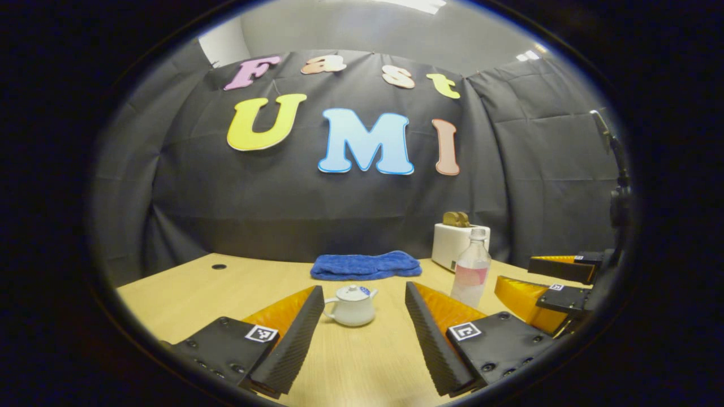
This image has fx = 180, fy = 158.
sensor-to-point [434, 180] distance (m): 0.715
Euclidean distance point [434, 180] to point [483, 173] (m): 0.296
Euclidean distance point [356, 260] to point [245, 169] (m): 0.568
